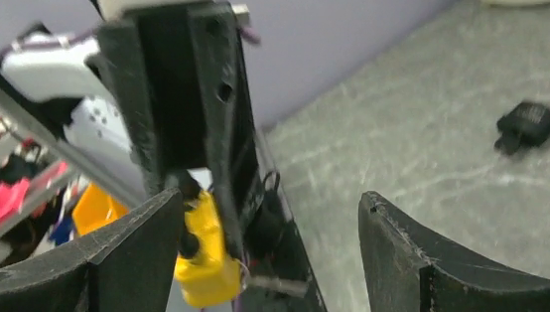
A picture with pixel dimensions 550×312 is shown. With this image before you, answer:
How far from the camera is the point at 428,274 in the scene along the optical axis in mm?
76

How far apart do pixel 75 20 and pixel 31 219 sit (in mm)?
916

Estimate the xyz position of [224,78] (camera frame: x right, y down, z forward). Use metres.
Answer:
(-0.025, -0.039, 0.218)

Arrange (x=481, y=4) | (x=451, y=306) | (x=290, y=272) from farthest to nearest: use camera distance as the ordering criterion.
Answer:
(x=481, y=4)
(x=290, y=272)
(x=451, y=306)

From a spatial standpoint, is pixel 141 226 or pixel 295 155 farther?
pixel 295 155

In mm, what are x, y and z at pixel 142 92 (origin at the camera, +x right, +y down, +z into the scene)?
(-66, -32, 217)

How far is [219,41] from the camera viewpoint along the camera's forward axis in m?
0.214

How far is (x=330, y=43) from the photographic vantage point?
80.4 cm

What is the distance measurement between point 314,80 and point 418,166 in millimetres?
325

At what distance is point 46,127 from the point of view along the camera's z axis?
0.524 m

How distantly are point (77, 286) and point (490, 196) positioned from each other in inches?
19.95

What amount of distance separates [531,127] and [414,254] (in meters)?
0.489

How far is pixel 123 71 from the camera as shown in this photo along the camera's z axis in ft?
0.707

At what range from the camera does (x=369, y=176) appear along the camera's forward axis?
625 mm

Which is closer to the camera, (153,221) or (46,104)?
(153,221)

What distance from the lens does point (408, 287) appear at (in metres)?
0.087

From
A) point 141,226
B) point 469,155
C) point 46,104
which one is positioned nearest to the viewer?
point 141,226

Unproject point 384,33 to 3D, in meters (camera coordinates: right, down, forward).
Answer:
(0.211, -0.235, 0.813)

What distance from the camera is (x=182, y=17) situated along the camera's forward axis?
22.0 cm

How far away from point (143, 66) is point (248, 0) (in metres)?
0.560

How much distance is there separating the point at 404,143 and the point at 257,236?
0.253 m

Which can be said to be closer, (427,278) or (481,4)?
(427,278)

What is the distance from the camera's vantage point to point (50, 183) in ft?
4.302
